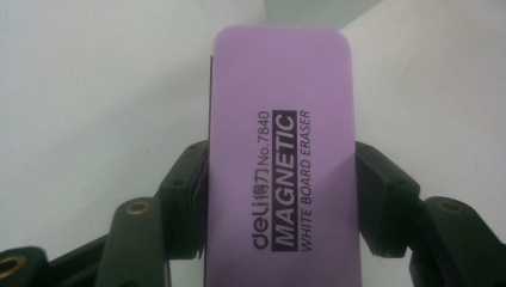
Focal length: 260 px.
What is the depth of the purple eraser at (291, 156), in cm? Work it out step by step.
True size ≈ 4.7 cm
Edges: (210, 156), (353, 156)
Apparent size = 353 - 210 = 143 px
Distance from the camera = focal length * true size / apparent size = 260 * 4.7 / 143 = 8.5 cm
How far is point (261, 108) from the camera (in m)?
0.09
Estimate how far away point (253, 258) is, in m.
0.08
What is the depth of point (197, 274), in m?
0.13
